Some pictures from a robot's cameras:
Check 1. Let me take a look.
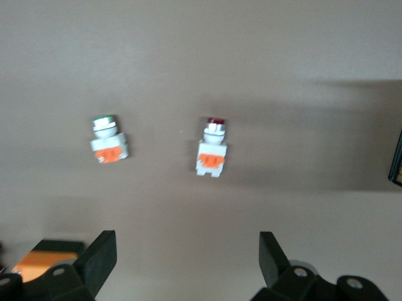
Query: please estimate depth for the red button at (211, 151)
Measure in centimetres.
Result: 33.6cm
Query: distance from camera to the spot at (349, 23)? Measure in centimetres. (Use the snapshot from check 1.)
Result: 32.5cm
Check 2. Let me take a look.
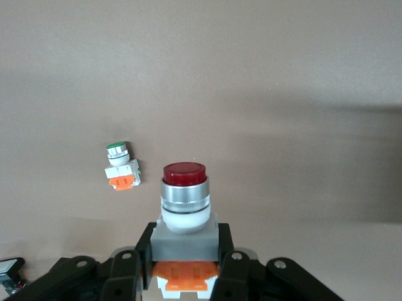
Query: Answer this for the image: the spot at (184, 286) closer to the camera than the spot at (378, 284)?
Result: yes
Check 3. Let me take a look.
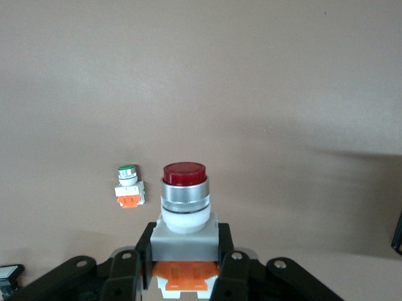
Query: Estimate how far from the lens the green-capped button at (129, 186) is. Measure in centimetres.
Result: 37.2cm
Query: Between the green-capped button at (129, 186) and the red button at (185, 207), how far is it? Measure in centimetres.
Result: 26.5cm
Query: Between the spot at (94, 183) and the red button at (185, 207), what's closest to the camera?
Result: the red button at (185, 207)
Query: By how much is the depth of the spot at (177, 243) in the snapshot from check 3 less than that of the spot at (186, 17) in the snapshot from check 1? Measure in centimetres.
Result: 18.4cm
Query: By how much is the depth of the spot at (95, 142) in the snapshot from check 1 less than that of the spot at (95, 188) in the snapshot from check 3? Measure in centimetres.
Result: 7.4cm
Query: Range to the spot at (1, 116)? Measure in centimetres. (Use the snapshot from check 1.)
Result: 33.8cm
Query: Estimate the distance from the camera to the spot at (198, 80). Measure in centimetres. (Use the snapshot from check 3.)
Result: 36.0cm
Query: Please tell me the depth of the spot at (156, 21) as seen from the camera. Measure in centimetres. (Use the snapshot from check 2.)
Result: 29.9cm
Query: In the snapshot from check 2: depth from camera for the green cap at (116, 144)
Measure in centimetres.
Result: 33.3cm
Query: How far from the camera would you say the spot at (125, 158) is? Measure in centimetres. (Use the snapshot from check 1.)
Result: 36.4cm
